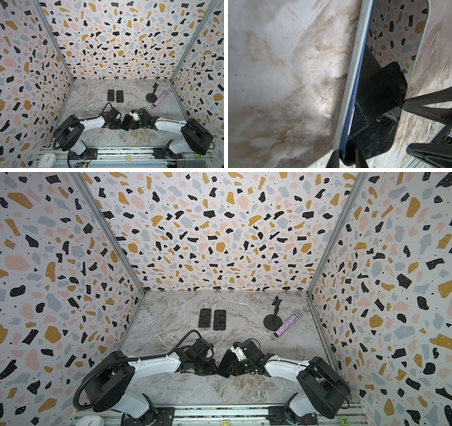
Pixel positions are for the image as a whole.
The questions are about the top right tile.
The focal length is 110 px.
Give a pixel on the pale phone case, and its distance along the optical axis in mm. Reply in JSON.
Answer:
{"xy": [358, 58], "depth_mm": 88}

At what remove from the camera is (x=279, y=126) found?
74 millimetres

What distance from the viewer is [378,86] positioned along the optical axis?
101 mm

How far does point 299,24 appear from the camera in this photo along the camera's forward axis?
2.72 inches

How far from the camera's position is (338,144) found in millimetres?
93

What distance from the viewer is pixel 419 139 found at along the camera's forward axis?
0.20 meters

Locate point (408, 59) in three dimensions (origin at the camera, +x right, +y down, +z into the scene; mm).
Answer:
(70, -23, 113)

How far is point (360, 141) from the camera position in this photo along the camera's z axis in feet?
0.33

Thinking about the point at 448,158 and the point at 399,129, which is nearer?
the point at 448,158

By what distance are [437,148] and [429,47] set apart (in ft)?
0.40

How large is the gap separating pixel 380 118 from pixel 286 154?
0.09 metres

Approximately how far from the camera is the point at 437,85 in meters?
0.18

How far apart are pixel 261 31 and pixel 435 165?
154 millimetres

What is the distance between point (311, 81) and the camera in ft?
0.26

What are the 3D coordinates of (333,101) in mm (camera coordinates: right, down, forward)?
(-5, 14, 90)

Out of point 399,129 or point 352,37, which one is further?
point 399,129

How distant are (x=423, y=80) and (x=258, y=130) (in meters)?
0.20

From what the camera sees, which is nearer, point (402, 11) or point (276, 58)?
point (276, 58)
